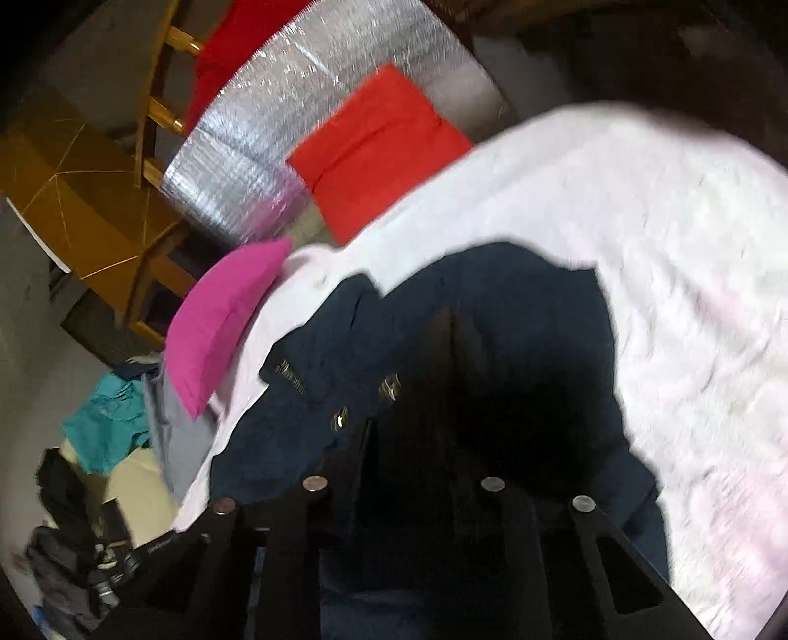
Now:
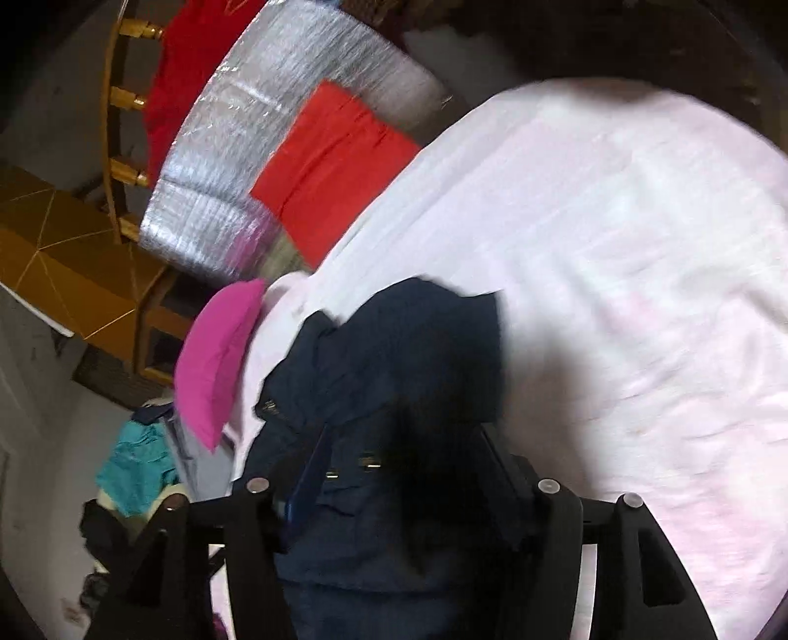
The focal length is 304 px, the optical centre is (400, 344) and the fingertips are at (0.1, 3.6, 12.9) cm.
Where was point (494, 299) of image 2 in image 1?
[594, 274]
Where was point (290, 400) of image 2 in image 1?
[313, 361]
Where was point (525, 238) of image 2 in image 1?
[612, 225]
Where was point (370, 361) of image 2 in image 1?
[435, 323]
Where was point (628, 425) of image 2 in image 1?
[730, 401]
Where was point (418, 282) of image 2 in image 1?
[508, 247]
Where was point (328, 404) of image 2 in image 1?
[368, 367]
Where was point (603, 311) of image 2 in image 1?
[698, 296]
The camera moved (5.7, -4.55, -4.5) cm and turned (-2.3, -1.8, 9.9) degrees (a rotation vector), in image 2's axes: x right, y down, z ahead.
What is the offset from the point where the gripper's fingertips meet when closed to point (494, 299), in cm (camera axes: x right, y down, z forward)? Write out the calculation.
Same point in image 1: (594, 274)
Lens distortion: too large to triangulate
Estimated depth ≈ 20.5 cm
Right of the camera ≈ 6.6 cm
Down from the camera ≈ -3.2 cm
Offset = (right, down, depth) − fingertips = (6.6, -3.2, 20.5) − (0.1, 3.6, 12.9) = (6.5, -6.8, 7.6) cm
Would closing now pinch that exact spot? no
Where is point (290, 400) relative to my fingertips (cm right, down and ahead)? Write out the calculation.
Same point in image 1: (313, 361)
Lens distortion: too large to triangulate
Estimated depth ≈ 35.6 cm
Right of the camera ≈ -13.7 cm
Down from the camera ≈ 7.0 cm
Offset = (right, down, depth) − fingertips = (-13.7, 7.0, 35.6) − (0.1, 3.6, 12.9) = (-13.8, 3.4, 22.7) cm
Would closing now pinch that exact spot? no
